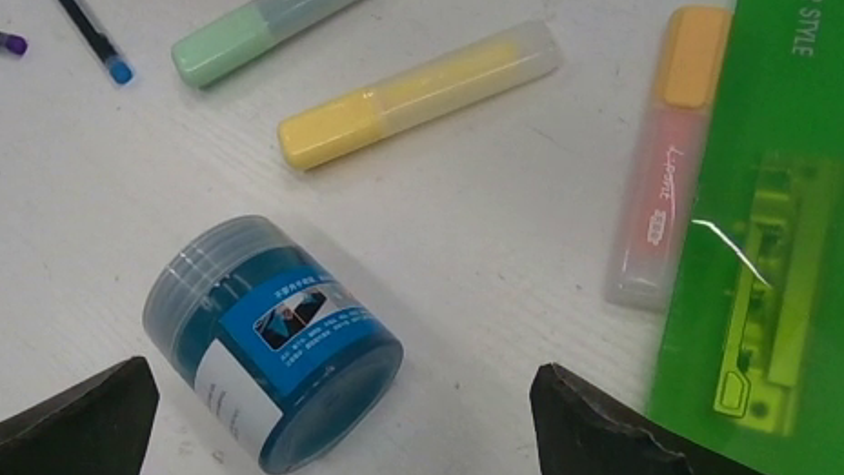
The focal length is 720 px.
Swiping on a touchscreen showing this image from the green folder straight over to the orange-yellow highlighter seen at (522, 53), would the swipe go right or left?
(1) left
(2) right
(1) left

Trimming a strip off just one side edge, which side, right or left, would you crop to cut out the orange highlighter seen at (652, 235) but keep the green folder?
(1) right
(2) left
(2) left

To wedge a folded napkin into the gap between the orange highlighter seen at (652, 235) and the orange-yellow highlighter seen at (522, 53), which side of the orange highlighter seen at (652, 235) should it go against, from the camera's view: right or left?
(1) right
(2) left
(2) left

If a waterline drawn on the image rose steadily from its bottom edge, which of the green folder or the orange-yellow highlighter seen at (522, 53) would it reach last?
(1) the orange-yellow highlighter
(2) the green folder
(1) the orange-yellow highlighter

